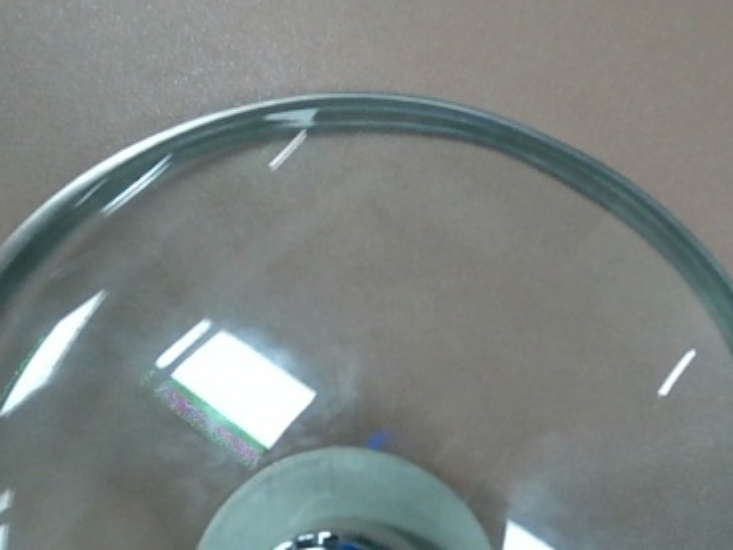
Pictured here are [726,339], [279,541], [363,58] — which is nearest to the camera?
[279,541]

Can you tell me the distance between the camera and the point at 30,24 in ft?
0.722

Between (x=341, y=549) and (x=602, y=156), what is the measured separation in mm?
125

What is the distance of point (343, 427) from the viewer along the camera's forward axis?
19.3 cm

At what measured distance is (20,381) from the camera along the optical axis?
7.97 inches

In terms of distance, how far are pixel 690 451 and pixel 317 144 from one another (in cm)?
12.2

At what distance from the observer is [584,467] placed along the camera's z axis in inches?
7.49

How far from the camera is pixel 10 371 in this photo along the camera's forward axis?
0.203m

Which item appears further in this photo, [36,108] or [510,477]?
[36,108]

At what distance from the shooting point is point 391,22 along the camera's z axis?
21.0cm

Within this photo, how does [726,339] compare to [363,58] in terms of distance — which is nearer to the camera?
[726,339]

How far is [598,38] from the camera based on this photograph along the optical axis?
0.204 meters

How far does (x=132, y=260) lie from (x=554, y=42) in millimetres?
122

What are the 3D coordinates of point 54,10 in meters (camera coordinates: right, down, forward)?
(-0.084, -0.071, 0.219)

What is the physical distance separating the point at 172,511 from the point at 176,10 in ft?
0.436

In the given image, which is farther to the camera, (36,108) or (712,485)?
(36,108)

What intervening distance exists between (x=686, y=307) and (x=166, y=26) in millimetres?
155

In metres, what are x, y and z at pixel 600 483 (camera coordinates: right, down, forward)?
(0.059, 0.053, 0.190)

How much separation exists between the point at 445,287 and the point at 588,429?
51 millimetres

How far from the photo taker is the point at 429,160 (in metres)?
0.197

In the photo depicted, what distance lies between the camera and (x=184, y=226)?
20.1 centimetres

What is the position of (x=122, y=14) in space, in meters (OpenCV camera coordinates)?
(-0.065, -0.069, 0.217)

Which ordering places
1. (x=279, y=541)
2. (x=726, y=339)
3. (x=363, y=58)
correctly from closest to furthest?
(x=279, y=541) < (x=726, y=339) < (x=363, y=58)
